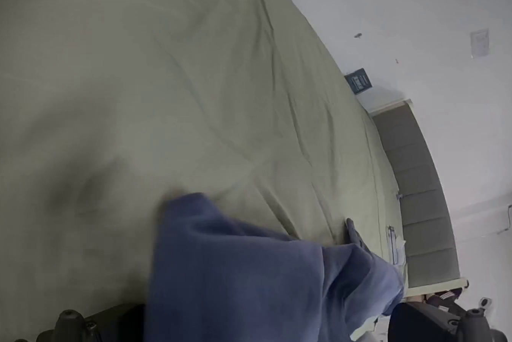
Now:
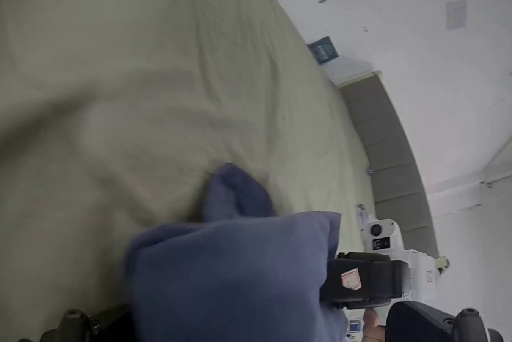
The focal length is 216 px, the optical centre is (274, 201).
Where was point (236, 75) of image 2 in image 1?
[311, 133]
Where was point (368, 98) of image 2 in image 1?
[399, 126]
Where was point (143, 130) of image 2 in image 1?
[285, 180]
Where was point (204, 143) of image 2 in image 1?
[305, 185]
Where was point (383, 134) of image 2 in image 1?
[412, 162]
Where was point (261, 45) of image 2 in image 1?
[318, 96]
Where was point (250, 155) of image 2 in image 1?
[323, 191]
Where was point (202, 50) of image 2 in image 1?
[294, 119]
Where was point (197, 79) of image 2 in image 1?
[297, 143]
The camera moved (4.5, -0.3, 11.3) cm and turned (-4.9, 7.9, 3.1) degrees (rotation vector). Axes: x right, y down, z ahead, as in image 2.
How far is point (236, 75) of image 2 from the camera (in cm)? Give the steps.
Match in image 1: (311, 133)
Lens distortion: too large to triangulate
Estimated depth ~ 19.4 cm
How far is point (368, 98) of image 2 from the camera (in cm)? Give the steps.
Match in image 1: (399, 126)
Lens distortion: too large to triangulate
Estimated depth ~ 107.6 cm
